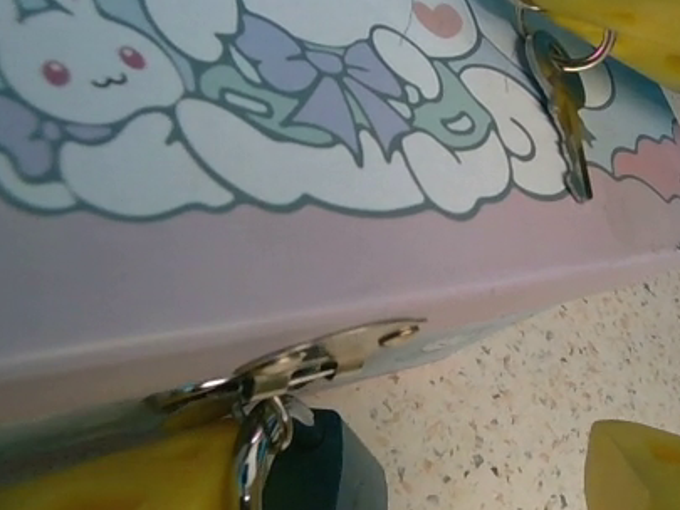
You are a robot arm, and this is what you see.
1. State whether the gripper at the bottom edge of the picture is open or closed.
Open
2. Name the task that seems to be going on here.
Unlocking a padlocked box
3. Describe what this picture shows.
A pastel box decorated with cartoon bunnies sits on a speckled surface with a dark padlock on its metal latch, while yellow gripper fingers are nearby and a key hangs from a ring at the top right.
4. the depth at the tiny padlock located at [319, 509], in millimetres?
88 millimeters
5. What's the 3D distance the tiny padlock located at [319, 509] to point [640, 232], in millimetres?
60 millimeters
